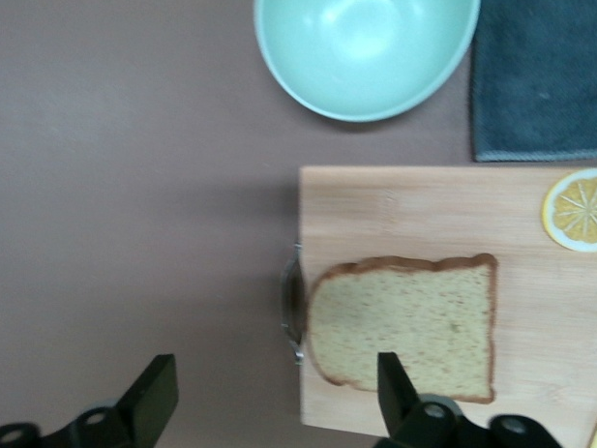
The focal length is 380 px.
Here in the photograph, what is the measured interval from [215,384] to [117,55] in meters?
0.32

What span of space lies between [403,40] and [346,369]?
0.829ft

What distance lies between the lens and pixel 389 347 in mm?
295

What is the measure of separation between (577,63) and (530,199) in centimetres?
9.4

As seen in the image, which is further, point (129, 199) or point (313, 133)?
point (129, 199)

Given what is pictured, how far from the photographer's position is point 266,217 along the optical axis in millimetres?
322

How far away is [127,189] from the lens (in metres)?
0.35

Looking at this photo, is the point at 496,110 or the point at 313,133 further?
the point at 313,133

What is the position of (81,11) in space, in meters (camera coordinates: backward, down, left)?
(-0.320, -0.182, 0.186)

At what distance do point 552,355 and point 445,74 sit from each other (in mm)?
227

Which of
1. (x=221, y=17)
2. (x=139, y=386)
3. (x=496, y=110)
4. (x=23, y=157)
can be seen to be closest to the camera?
(x=139, y=386)

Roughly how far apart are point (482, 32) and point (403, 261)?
0.17 metres

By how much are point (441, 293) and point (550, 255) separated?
0.271ft

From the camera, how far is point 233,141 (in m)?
0.32

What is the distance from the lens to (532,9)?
244 mm

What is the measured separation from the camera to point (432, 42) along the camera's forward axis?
23.7 cm

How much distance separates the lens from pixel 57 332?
0.40 meters

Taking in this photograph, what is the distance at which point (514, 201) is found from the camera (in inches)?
10.49

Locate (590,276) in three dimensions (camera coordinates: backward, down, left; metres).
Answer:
(-0.265, 0.038, -0.211)

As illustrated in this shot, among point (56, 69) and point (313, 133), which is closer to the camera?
point (313, 133)

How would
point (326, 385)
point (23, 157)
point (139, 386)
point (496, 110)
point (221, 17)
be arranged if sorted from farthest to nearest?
point (23, 157) → point (326, 385) → point (221, 17) → point (496, 110) → point (139, 386)

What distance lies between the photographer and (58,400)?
422 millimetres

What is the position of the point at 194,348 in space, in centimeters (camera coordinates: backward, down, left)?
(-36.6, 12.2, 10.1)
